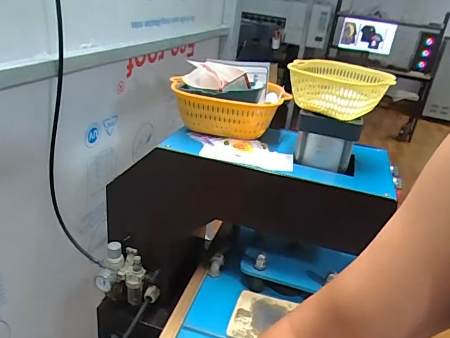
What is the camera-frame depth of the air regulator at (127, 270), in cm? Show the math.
Opposite edges: (100, 271), (160, 294)
True size parallel to the image plane ≈ 13.7 cm
Size in the image = sqrt((160 - 100)^2 + (294 - 271)^2) = 64 px
Focal length ≈ 380 px
Depth = focal length * true size / size in the image = 380 * 13.7 / 64 = 81.3 cm
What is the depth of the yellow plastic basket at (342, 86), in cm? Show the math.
Opposite edges: (289, 63), (394, 85)
True size parallel to the image plane ≈ 19.7 cm
Size in the image = sqrt((394 - 289)^2 + (85 - 63)^2) = 107 px
Depth = focal length * true size / size in the image = 380 * 19.7 / 107 = 70.0 cm
